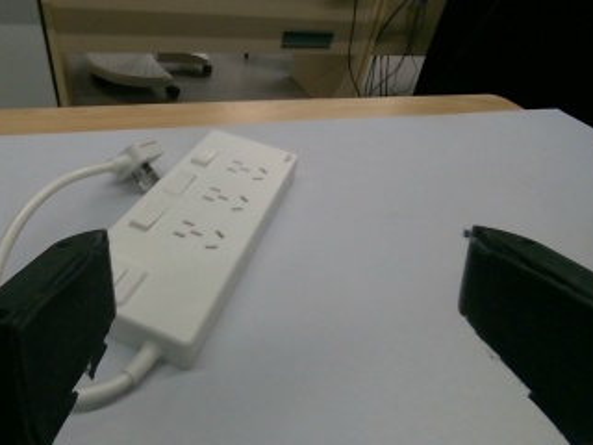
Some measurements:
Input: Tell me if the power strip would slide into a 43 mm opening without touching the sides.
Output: No.
